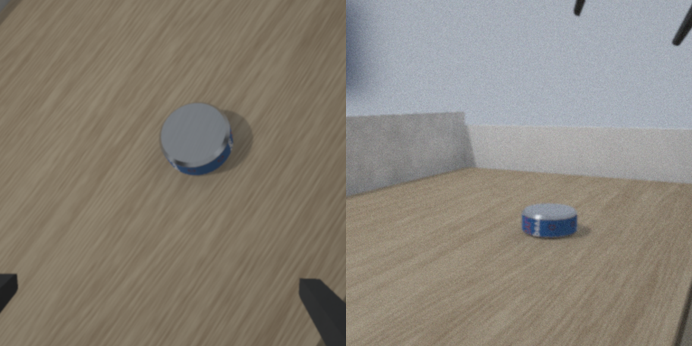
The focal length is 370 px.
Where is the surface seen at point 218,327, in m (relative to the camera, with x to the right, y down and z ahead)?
(0.045, 0.155, 0.376)

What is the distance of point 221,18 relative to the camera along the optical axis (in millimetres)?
520

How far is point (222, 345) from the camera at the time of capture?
0.369m

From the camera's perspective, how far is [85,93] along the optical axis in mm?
540

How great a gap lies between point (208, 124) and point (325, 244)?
0.176 metres

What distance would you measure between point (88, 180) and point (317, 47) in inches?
13.26

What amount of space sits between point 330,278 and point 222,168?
0.524ft

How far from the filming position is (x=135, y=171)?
1.534 feet

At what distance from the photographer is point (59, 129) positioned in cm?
52.9

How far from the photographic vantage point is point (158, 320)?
1.293ft

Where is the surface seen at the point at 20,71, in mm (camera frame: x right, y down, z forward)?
(-253, -169, 598)

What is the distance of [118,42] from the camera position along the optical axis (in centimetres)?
55.9

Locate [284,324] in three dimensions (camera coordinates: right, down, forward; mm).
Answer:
(106, 145, 361)

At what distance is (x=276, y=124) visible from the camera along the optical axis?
1.435 feet

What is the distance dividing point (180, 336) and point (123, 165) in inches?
8.38

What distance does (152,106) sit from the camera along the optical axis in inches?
19.60

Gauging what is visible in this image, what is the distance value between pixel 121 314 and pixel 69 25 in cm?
46.5
